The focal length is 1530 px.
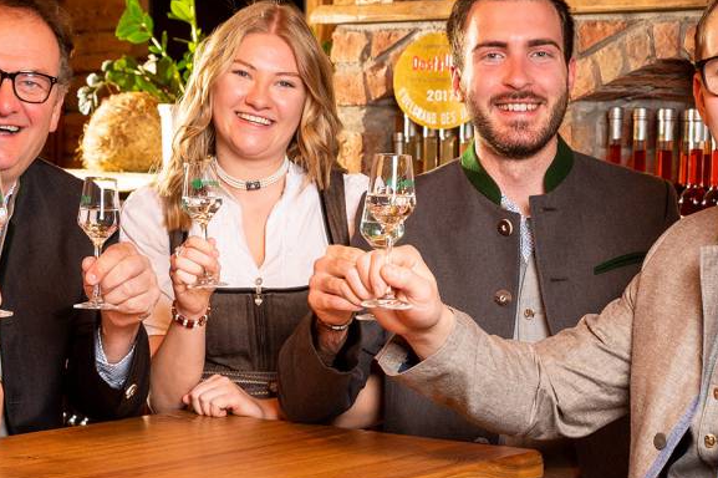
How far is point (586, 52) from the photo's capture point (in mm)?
3851

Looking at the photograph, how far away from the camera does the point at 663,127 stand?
11.5 ft

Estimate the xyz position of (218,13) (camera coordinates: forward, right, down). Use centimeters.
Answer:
(815, -75, -119)

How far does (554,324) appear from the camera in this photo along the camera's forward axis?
2.66 meters

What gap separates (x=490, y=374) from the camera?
7.43ft

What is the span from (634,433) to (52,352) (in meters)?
1.17

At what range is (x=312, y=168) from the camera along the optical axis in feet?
9.66

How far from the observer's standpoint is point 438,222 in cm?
276

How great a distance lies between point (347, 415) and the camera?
2.79 metres

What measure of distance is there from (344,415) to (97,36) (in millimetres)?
6270

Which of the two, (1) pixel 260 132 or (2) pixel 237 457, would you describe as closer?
(2) pixel 237 457

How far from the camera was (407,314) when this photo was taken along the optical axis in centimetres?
221

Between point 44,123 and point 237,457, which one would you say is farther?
point 44,123

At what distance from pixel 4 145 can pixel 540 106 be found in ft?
3.26

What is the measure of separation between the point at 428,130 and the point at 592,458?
5.93 feet

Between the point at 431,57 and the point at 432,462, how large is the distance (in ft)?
7.04

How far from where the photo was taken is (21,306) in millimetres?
2836

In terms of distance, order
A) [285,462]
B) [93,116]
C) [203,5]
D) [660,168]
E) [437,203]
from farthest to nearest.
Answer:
[203,5], [93,116], [660,168], [437,203], [285,462]

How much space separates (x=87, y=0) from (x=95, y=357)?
640cm

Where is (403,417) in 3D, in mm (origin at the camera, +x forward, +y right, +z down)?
(2729, 80, 320)

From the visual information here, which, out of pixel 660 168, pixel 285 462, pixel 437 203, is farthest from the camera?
pixel 660 168

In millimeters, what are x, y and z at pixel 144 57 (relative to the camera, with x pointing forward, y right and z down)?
(8388, -1171, -988)

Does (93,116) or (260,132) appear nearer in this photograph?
(260,132)
